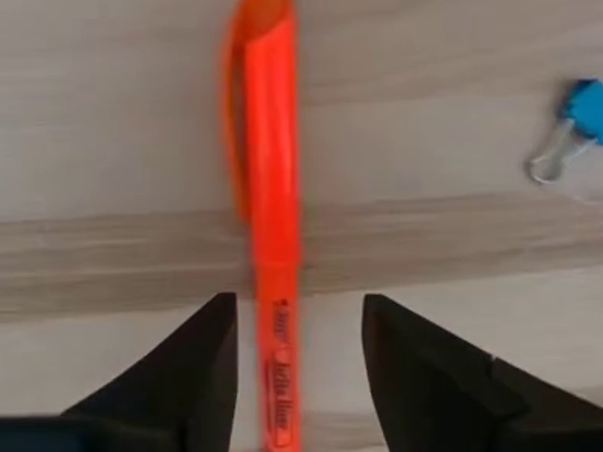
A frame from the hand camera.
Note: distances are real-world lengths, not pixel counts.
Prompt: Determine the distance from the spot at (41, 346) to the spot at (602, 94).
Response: The distance is about 14.6 centimetres.

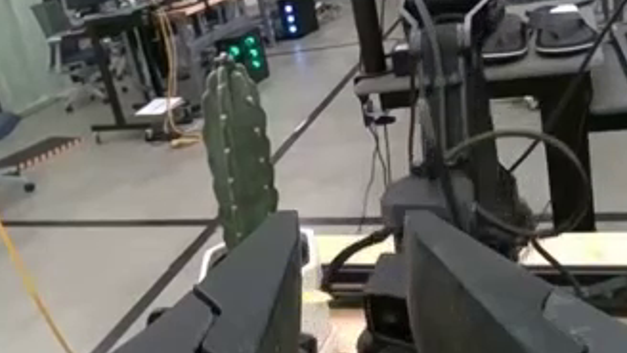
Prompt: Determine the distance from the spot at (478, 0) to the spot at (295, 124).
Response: The distance is about 340.6 centimetres.

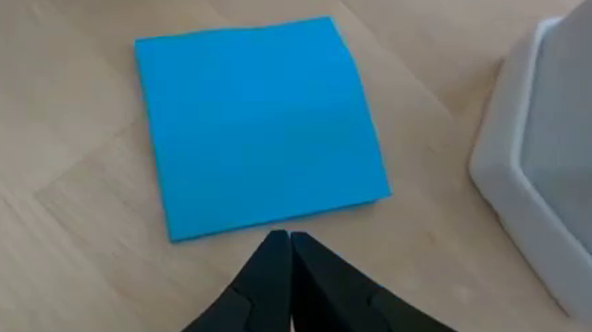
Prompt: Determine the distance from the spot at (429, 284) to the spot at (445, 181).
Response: The distance is about 4.0 centimetres.

